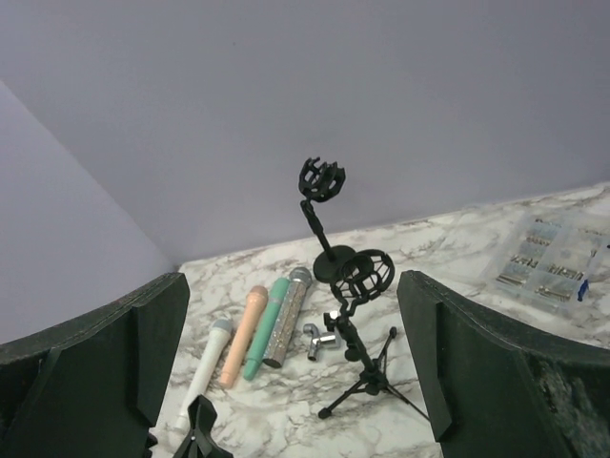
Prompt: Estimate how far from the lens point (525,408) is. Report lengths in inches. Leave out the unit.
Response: 2.5

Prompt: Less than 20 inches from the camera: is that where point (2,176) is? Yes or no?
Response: No

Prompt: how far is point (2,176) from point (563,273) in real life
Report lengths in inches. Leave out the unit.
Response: 44.7

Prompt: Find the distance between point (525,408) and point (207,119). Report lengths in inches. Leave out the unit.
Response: 33.7

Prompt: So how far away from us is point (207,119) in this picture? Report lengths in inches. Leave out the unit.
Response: 32.7

